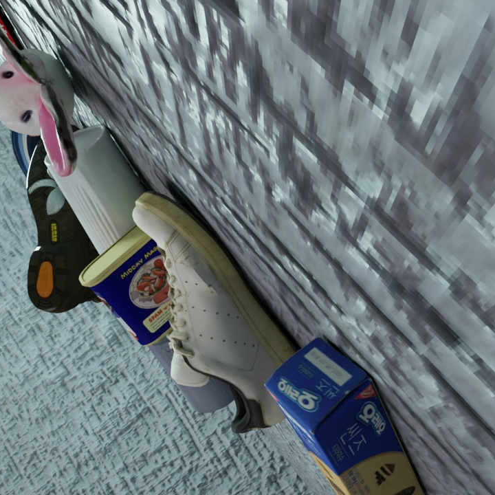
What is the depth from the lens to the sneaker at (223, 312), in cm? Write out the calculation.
Edge pixels: (133, 211), (284, 419)
Physical size across the line of sight ≈ 23.0 cm
Size in pixels = sqrt((284 - 133)^2 + (419 - 211)^2) = 257 px
Focal length ≈ 630 px
Depth = focal length * physical size / size in pixels = 630 * 23.0 / 257 = 56.4 cm
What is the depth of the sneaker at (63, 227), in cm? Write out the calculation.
Edge pixels: (41, 141), (41, 310)
Physical size across the line of sight ≈ 21.8 cm
Size in pixels = 310 - 141 = 169 px
Depth = focal length * physical size / size in pixels = 630 * 21.8 / 169 = 81.3 cm
